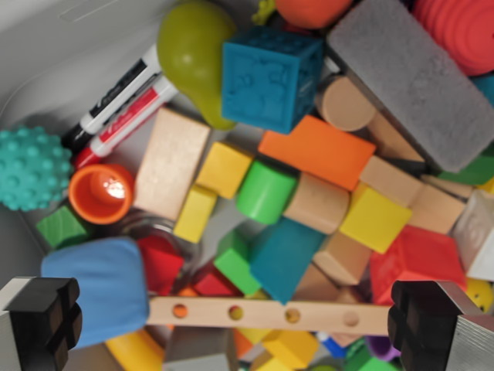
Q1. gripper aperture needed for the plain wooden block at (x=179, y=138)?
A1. 0.045 m

